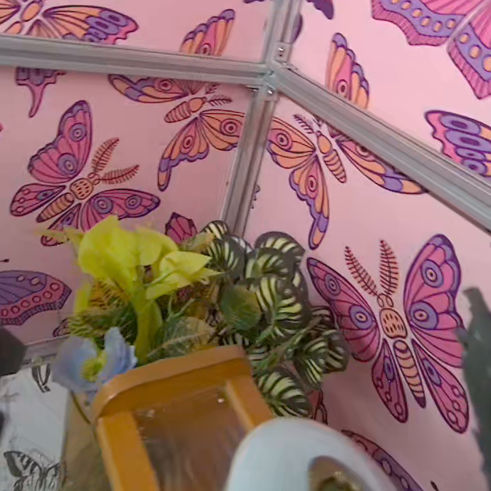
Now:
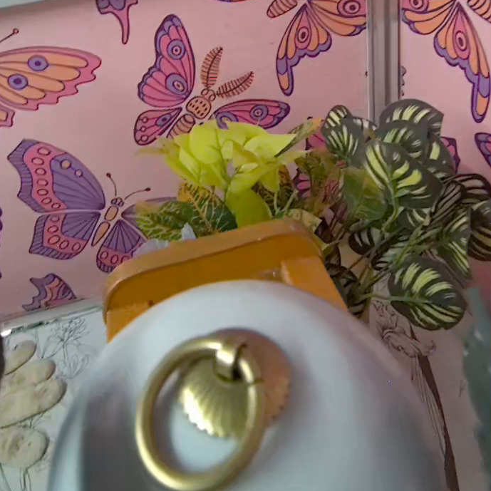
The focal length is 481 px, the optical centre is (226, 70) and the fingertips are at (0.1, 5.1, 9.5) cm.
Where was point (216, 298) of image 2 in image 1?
[301, 433]
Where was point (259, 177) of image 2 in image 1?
[174, 289]
